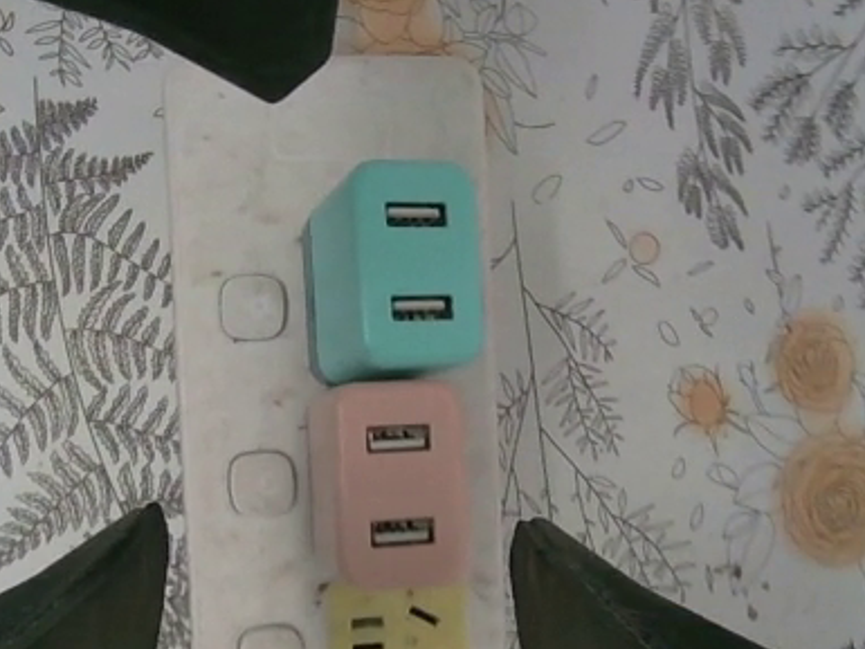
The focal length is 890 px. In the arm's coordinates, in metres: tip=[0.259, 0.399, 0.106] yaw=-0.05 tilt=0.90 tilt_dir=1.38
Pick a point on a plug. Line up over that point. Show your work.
Plug: at (392, 243)
Spot straight below the gripper: (320, 522)
Offset right in the image ≈ 0.012 m
Offset up in the image ≈ 0.053 m
Image right, in the arm's axes = (cos(yaw), sin(yaw)) = (cos(-0.05), sin(-0.05)) = (0.999, -0.050)
Image up, in the arm's axes = (-sin(yaw), cos(yaw)) = (0.050, 0.999)
Move = offset right × image right + offset up × image up = 0.012 × (0.999, -0.050) + 0.053 × (0.050, 0.999) = (0.015, 0.052) m
Goal = tip + move = (0.259, 0.399) + (0.015, 0.052) = (0.274, 0.451) m
Distance to move = √(0.015² + 0.052²) = 0.054 m
Lined up to begin with (within 0.02 m)? 0.054 ≥ 0.02, so no
